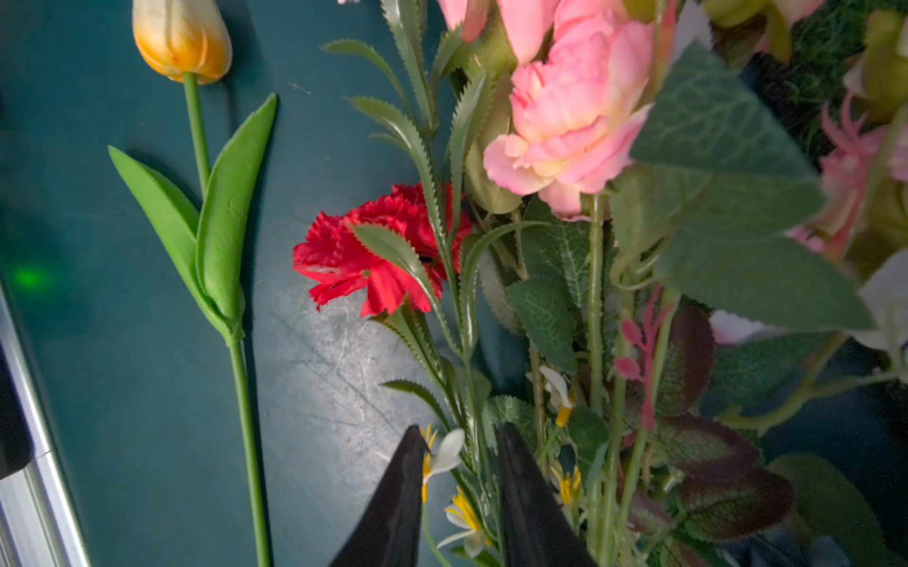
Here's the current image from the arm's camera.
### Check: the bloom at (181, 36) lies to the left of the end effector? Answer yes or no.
Yes

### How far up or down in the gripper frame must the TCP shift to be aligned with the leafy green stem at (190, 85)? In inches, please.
Up 3.7 in

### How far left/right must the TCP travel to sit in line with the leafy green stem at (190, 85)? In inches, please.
Left 4.8 in

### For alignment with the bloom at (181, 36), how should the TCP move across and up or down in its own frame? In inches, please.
Left 4.6 in and up 4.4 in

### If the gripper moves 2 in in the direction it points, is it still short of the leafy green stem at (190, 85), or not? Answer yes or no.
Yes

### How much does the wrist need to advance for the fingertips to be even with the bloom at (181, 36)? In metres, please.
0.098 m

